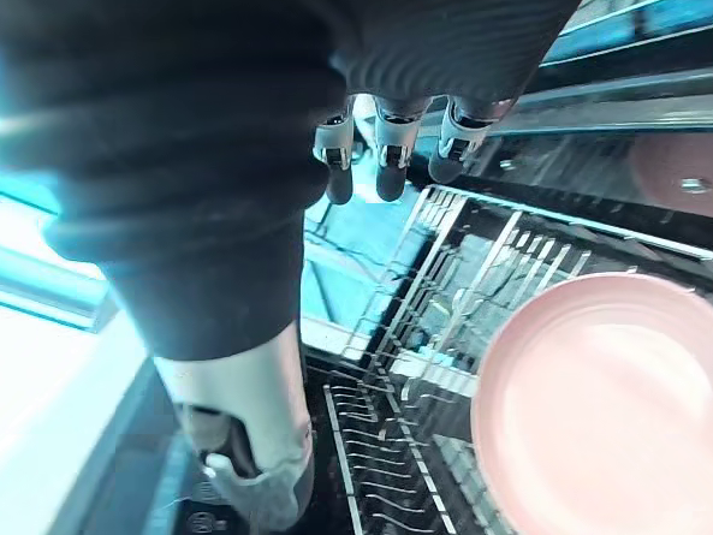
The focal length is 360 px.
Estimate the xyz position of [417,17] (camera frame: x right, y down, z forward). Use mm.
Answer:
(11, -43, 64)

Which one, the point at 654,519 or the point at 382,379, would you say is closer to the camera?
the point at 654,519

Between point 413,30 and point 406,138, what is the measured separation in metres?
0.083

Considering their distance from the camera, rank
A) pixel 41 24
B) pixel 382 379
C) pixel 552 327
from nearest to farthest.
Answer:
pixel 41 24
pixel 552 327
pixel 382 379

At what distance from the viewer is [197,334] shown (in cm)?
6.3

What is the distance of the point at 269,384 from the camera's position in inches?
2.86

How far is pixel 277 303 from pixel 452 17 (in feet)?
0.195

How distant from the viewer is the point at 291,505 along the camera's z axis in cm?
8.7

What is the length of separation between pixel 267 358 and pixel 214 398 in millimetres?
13

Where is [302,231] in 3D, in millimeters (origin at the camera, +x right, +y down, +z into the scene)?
(-10, -7, 67)

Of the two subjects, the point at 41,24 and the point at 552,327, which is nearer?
the point at 41,24

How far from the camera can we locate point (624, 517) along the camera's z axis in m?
0.219

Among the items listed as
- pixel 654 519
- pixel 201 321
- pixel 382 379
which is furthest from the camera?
pixel 382 379

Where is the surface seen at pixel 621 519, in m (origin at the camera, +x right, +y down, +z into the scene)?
(0.160, 0.153, 0.220)

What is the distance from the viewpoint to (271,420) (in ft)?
0.249

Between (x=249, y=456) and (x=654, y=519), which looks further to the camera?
(x=654, y=519)

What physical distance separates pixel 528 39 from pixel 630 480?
26.9 centimetres

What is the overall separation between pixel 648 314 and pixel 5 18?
30.9cm

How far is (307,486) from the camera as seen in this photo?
3.56 inches

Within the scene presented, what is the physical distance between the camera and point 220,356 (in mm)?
66

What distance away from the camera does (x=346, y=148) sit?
145 millimetres

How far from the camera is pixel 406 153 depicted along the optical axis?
16.0 centimetres
